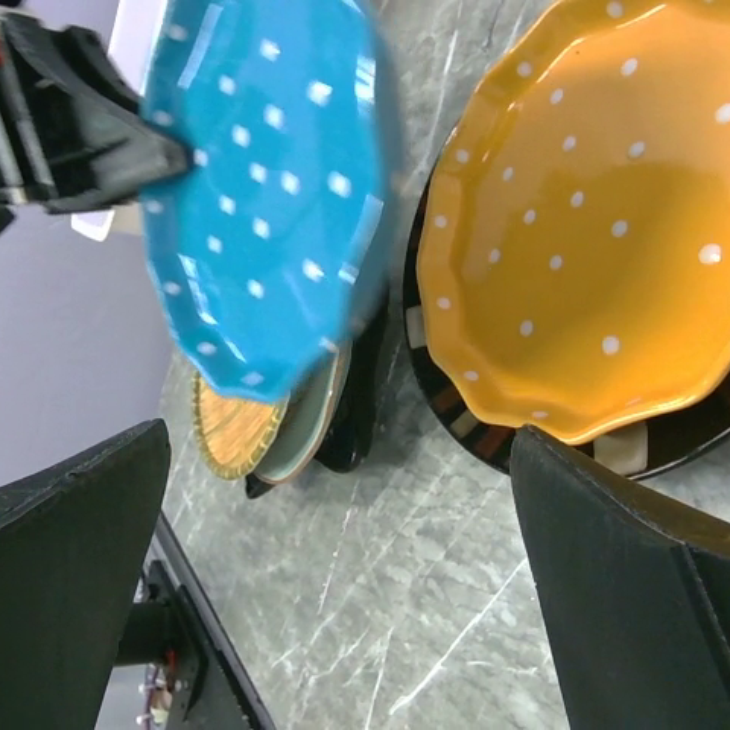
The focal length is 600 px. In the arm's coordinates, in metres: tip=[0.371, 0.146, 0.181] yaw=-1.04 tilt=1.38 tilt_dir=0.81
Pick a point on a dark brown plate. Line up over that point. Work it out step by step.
Dark brown plate: at (644, 449)
Spot straight below the gripper: (690, 491)
Error right in the image: about 0.003 m
Error up in the image: about 0.012 m
Image right, in the arm's axes = (cos(yaw), sin(yaw)) = (cos(-1.04), sin(-1.04)) = (0.506, -0.862)
Image up, in the arm's axes = (-sin(yaw), cos(yaw)) = (0.862, 0.506)
Move = error right * image right + error up * image up = 0.003 * (0.506, -0.862) + 0.012 * (0.862, 0.506) = (0.012, 0.003) m
New position = tip + move = (0.371, 0.146) + (0.012, 0.003) = (0.383, 0.149) m
Distance to move = sqrt(0.012^2 + 0.003^2) = 0.012 m
Lined up before the move (within 0.02 m)? 0.012 < 0.02, so yes
